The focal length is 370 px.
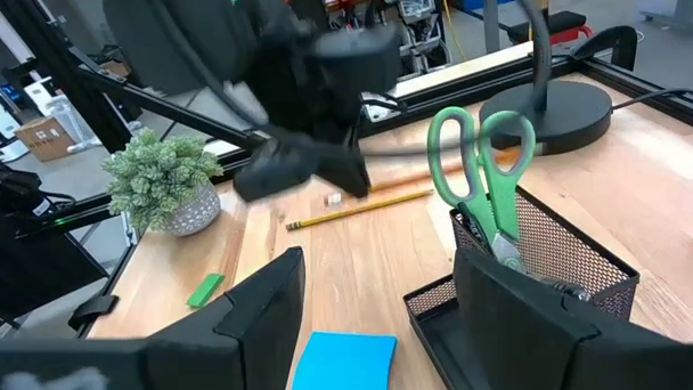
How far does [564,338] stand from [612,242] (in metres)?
0.33

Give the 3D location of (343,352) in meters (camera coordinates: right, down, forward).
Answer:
(-0.002, 0.130, 0.301)

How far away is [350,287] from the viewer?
0.37 meters

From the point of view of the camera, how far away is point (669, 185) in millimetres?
350

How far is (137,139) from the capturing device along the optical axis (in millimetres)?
485

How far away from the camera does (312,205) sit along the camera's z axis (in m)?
0.50

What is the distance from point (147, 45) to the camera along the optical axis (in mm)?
174

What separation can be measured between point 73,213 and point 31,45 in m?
0.32

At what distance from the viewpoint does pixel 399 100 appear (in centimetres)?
62.0

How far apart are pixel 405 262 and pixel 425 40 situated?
2.01m

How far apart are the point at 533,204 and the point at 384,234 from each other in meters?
0.19

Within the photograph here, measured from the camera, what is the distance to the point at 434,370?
0.911ft

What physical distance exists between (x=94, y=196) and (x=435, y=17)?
6.422 ft

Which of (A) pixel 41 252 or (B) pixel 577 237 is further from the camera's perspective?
(A) pixel 41 252

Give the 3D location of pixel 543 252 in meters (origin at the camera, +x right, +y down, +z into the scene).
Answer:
(0.136, 0.040, 0.255)

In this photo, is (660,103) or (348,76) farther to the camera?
(660,103)

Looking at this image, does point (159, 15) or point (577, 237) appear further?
point (577, 237)

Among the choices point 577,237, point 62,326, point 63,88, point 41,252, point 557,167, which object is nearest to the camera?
point 577,237

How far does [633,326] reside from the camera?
62 mm

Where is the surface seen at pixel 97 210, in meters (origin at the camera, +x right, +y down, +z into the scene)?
(-0.457, 0.028, 0.667)

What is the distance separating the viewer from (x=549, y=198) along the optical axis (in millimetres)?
383

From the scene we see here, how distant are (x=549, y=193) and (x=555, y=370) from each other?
374mm

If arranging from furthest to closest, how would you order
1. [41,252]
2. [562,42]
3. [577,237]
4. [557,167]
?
[562,42], [41,252], [557,167], [577,237]
